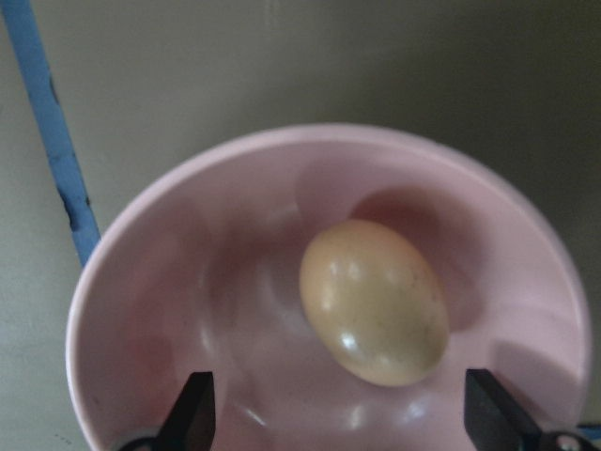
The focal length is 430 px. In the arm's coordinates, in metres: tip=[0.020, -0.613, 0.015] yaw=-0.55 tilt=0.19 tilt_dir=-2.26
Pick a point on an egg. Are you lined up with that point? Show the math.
Egg: pixel (374, 307)
Where the gripper would land: (335, 369)
Error right in the image ≈ 0.009 m
Error up in the image ≈ 0.042 m
Image right, in the arm's axes = (cos(yaw), sin(yaw)) = (cos(-0.55), sin(-0.55)) = (0.853, -0.523)
Image up, in the arm's axes = (-sin(yaw), cos(yaw)) = (0.523, 0.853)
Move = error right · image right + error up · image up = 0.009 · (0.853, -0.523) + 0.042 · (0.523, 0.853) = (0.030, 0.031) m
New position = tip + move = (0.020, -0.613) + (0.030, 0.031) = (0.050, -0.582) m
Distance to move = √(0.030² + 0.031²) = 0.043 m
Lined up (within 0.02 m)? 0.043 ≥ 0.02, so no
